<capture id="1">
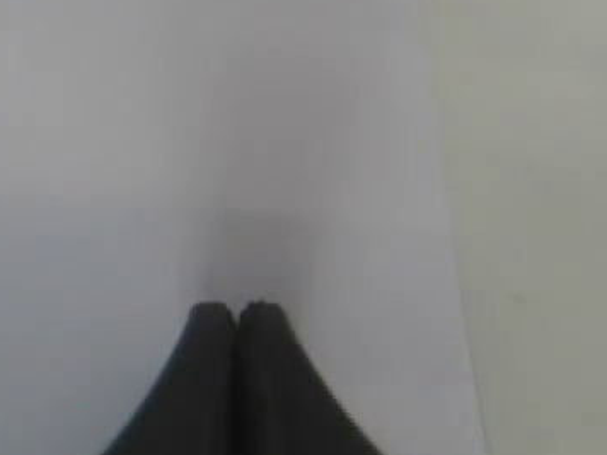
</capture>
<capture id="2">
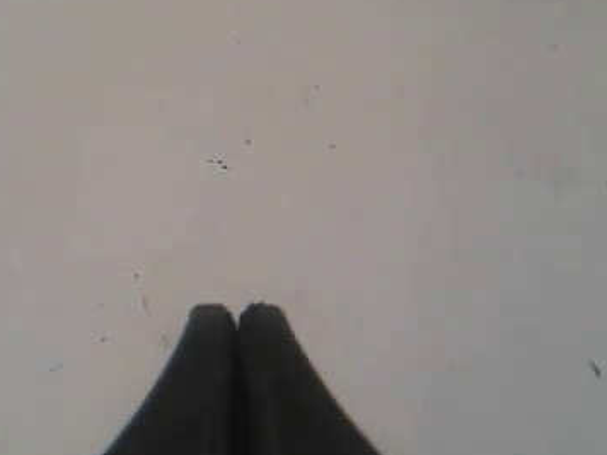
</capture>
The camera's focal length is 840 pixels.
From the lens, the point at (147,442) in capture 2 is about 8 cm away.
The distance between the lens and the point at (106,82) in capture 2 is 35 cm.
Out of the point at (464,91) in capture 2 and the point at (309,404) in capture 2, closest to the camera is the point at (309,404) in capture 2.
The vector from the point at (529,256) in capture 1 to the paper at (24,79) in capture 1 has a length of 9 cm.
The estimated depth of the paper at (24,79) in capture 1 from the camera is 13 cm.
